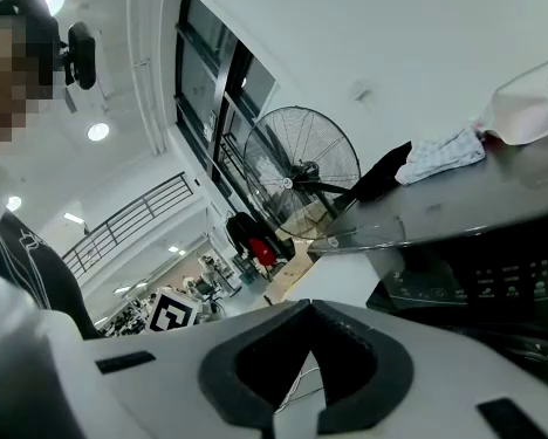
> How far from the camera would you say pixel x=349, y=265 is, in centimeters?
29
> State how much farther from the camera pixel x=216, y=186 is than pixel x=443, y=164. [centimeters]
453
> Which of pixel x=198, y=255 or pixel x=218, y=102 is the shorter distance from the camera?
pixel x=218, y=102
